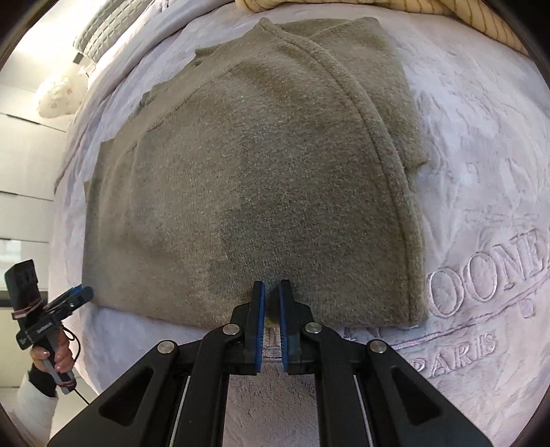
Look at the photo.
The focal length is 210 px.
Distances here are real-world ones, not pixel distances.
<question>distance point <389, 86> and point <366, 140>
A rough figure will do.</question>
<answer>49 millimetres</answer>
<question>camera to point <164, 182> distance pls
A rough figure will do.</question>
<answer>161 millimetres</answer>
<question>distance from camera to point <366, 140>? A rough figure will do.</question>
<answer>93 millimetres</answer>
<question>For this image, determine the depth of point <420, 248>. A rough figure will do.</question>
<answer>82 millimetres</answer>
<question>At what distance from the camera does point <391, 201> appear? A rough figure will do.</question>
<answer>88 millimetres</answer>
<question>Measure how much further back point <250, 385> is relative to point <389, 86>. A rough figure will do.</question>
<answer>24 millimetres</answer>
<question>What's the range from the camera to point <354, 78>? A rough figure will do.</question>
<answer>98 millimetres</answer>
